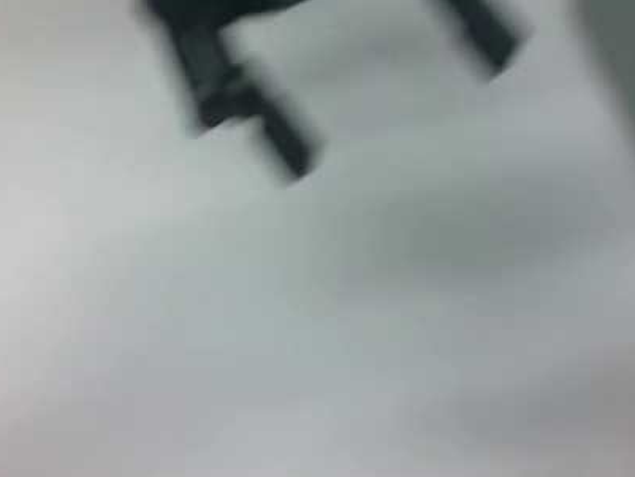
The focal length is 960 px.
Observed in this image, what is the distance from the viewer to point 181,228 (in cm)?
42.9

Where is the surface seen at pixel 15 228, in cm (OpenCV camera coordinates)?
(-13.9, -0.4, 43.8)

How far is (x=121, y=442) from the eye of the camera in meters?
0.378

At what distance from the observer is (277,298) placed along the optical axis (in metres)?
0.405

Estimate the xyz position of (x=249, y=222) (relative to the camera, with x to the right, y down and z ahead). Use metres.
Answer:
(-0.030, -0.007, 0.428)

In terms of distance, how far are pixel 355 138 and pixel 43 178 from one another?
0.149m

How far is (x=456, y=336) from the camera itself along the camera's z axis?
0.388 m

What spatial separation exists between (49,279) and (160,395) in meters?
0.079

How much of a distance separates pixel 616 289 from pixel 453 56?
14.3 centimetres

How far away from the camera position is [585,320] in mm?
387

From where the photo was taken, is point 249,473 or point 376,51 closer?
point 249,473

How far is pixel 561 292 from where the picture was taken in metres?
0.395

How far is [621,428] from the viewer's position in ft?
1.189

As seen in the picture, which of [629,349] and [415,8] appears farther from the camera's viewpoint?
[415,8]

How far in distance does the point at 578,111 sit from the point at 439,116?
0.063m

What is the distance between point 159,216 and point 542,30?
0.208 m

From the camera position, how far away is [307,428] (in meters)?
0.373

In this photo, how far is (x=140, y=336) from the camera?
1.319ft

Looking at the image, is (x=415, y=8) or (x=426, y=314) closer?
(x=426, y=314)

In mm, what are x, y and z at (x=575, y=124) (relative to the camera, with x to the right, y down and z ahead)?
(117, -52, 439)

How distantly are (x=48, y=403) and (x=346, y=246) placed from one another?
139 millimetres
